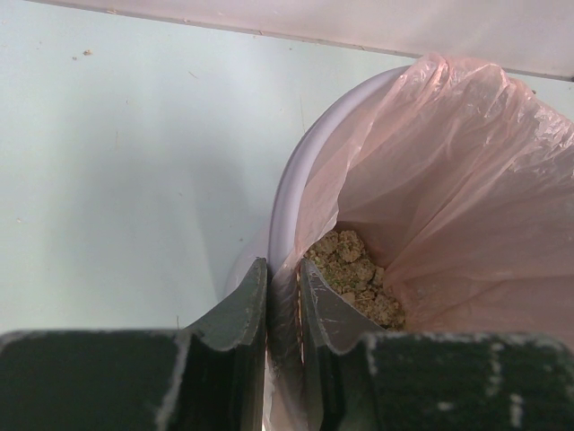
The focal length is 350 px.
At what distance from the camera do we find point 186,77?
0.413 metres

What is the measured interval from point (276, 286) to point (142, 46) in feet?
1.315

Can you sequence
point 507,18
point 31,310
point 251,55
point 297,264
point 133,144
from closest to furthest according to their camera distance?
point 297,264, point 31,310, point 133,144, point 251,55, point 507,18

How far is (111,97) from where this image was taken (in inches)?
14.70

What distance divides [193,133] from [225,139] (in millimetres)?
36

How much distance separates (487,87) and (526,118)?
3.0 centimetres

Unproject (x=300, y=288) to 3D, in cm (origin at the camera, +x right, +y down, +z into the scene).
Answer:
(0.3, 2.3, 11.5)

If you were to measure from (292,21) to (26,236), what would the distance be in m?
0.406

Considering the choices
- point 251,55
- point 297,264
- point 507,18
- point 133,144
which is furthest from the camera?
point 507,18

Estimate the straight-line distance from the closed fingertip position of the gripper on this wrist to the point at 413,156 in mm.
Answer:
124

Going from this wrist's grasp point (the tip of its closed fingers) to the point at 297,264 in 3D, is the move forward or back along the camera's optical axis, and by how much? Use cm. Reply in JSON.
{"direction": "back", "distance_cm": 2.6}

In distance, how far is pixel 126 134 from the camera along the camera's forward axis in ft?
1.202

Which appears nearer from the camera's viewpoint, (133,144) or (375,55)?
(133,144)

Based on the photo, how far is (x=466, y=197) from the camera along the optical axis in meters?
0.236

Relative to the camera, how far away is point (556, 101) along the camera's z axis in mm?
682

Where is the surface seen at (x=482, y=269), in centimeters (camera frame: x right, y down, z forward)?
(14.4, 3.9, 26.1)

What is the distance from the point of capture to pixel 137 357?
0.032 meters

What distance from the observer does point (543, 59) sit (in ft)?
2.145

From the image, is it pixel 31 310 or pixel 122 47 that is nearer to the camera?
pixel 31 310

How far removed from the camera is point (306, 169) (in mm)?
133

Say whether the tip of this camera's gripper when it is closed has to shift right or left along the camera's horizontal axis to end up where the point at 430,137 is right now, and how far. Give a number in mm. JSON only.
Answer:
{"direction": "right", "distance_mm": 85}

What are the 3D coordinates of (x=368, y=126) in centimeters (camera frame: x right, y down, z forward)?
(3.6, -4.3, 16.2)

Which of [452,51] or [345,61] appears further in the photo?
[452,51]

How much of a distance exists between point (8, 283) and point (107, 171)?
12.8 centimetres

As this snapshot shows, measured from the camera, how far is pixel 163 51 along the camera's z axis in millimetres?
412

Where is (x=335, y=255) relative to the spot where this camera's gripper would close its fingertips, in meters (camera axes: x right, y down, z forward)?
(0.048, 0.020, 0.208)

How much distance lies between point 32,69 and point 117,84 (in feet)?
0.261
